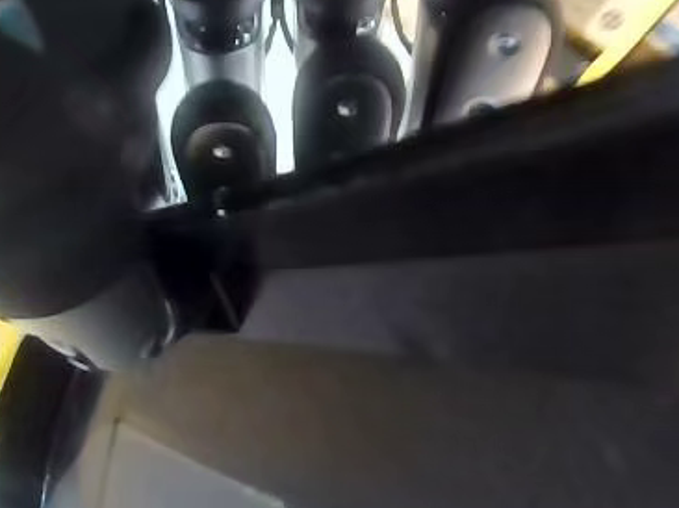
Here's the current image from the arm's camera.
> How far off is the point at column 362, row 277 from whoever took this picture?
about 0.07 m
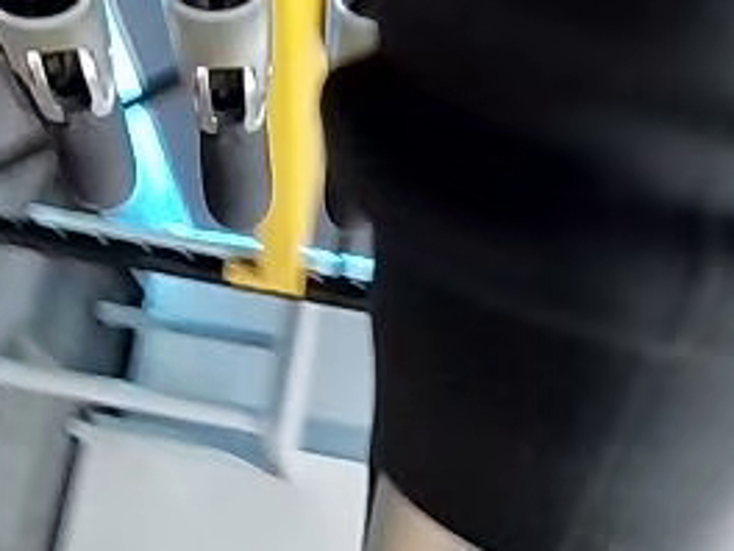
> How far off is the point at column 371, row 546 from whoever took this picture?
about 0.10 m
